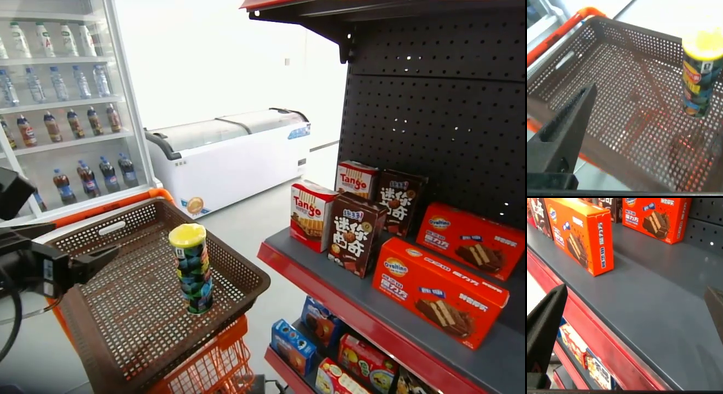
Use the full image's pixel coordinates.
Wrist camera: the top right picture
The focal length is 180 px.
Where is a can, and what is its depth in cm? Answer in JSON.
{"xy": [700, 76], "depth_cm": 29.1}
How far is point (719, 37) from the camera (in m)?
0.262
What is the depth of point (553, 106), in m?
0.497
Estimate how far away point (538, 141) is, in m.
0.078
